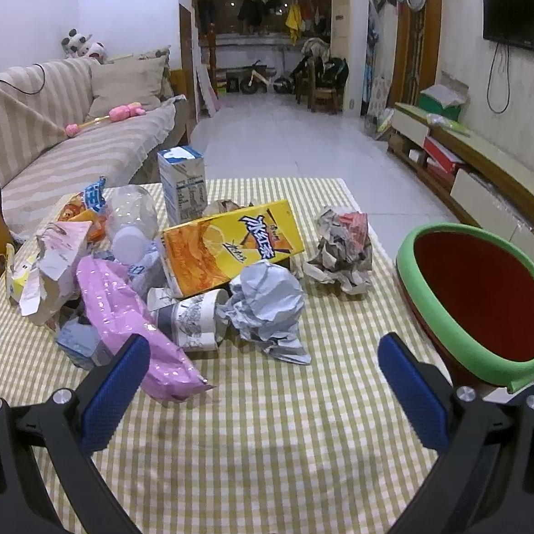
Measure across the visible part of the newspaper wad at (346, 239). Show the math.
Actual size ≈ 7.4 cm
Endpoints: (335, 284), (355, 210)
Size in pixels = √((355 − 335)² + (284 − 210)²) = 77 px
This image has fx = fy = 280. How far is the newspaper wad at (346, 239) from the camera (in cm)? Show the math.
Distance = focal length × actual size / size in pixels = 280 × 7.4 / 77 = 26.9 cm
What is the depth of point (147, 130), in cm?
99.9
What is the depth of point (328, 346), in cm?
22.5
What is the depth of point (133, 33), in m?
1.35
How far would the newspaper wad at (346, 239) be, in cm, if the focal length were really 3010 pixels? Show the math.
Distance = focal length × actual size / size in pixels = 3010 × 7.4 / 77 = 289.3 cm
